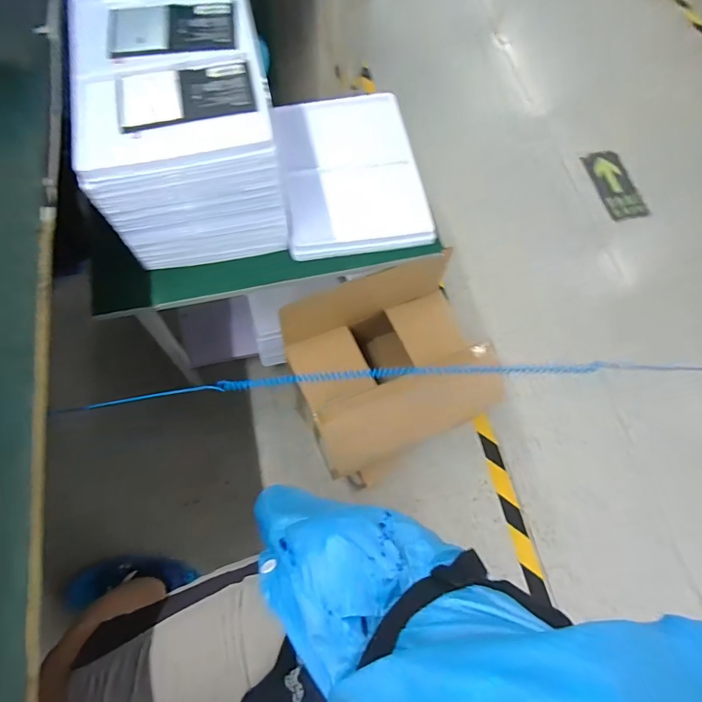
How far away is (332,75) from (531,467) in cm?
138.0

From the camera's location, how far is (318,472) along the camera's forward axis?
3.339 feet

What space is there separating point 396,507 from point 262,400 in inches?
16.79

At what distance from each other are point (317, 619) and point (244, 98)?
0.611m

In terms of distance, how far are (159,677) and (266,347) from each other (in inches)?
25.33

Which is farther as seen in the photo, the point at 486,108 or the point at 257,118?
the point at 486,108

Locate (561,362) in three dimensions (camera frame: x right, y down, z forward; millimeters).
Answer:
(654, 38, 1387)

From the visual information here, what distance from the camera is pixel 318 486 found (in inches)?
39.91

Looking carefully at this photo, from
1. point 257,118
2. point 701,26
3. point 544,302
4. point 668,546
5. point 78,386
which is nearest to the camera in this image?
point 257,118

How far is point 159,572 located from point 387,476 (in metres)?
0.569

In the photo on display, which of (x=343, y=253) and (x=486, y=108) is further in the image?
(x=486, y=108)

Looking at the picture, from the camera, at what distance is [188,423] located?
1043 millimetres

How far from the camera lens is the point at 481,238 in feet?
4.819

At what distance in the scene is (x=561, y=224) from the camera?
139.2 centimetres

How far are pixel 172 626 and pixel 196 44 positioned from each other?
0.744 metres

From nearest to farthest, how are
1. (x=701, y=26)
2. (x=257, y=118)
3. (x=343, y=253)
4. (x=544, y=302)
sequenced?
(x=257, y=118) → (x=343, y=253) → (x=544, y=302) → (x=701, y=26)

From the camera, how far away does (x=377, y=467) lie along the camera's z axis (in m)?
1.055

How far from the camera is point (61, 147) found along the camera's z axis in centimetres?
50.5

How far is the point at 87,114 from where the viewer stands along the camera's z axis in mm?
522

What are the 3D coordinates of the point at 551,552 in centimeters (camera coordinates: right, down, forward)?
(47.8, 48.6, 105.3)

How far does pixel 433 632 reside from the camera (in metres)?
0.352

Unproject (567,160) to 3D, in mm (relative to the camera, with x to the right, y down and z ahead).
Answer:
(715, -632, 1497)
